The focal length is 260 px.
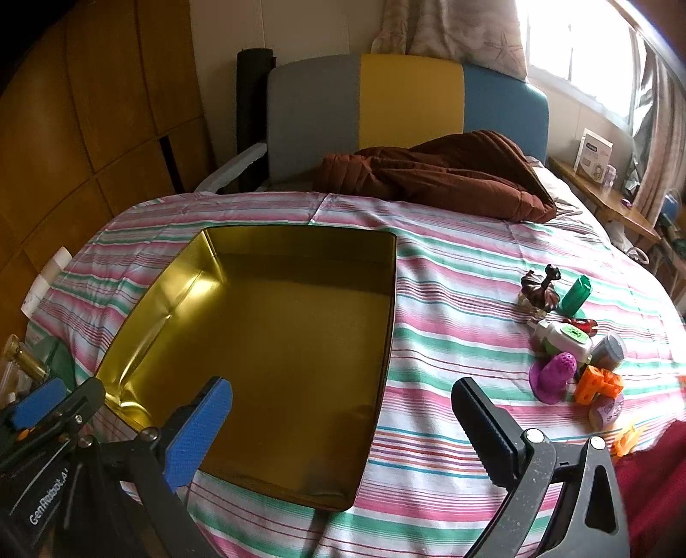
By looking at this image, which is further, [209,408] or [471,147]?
[471,147]

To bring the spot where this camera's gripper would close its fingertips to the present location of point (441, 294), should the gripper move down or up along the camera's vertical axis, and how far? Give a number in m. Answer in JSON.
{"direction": "up", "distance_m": 0.042}

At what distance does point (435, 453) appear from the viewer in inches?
6.92

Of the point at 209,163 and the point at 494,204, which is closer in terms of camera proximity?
the point at 494,204

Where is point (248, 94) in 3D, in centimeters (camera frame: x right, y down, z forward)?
(-40.7, -89.3, 83.5)

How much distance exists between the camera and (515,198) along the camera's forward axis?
1.250 feet

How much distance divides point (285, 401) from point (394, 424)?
3.84 inches

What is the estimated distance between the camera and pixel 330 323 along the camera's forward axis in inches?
10.93

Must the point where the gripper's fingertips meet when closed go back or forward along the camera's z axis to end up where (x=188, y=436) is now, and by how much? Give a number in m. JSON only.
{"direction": "back", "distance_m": 0.058}

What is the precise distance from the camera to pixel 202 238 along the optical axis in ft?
1.115

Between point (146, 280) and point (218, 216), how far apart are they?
196 millimetres

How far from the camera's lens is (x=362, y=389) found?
0.226 m

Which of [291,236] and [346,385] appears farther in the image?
[291,236]

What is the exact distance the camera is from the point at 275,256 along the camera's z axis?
0.352 meters

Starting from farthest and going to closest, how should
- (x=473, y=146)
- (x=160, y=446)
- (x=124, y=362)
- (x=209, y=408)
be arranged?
1. (x=473, y=146)
2. (x=124, y=362)
3. (x=209, y=408)
4. (x=160, y=446)

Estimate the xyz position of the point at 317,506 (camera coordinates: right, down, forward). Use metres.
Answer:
(-0.014, 0.119, 0.117)

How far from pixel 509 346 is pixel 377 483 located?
0.660 feet

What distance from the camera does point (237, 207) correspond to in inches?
19.11

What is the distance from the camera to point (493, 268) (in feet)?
1.108

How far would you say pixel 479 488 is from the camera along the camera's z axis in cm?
15.1

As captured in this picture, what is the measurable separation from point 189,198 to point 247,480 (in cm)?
67.2

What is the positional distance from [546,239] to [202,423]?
573 millimetres

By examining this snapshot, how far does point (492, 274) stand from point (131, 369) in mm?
485

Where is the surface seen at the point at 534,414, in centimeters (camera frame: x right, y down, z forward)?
(19.0, 11.4, 19.1)

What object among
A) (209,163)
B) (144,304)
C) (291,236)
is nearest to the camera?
(144,304)

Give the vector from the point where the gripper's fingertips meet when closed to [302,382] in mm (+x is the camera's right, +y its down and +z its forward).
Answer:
(-37, 40, 104)

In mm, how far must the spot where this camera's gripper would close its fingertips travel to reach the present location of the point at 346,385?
109
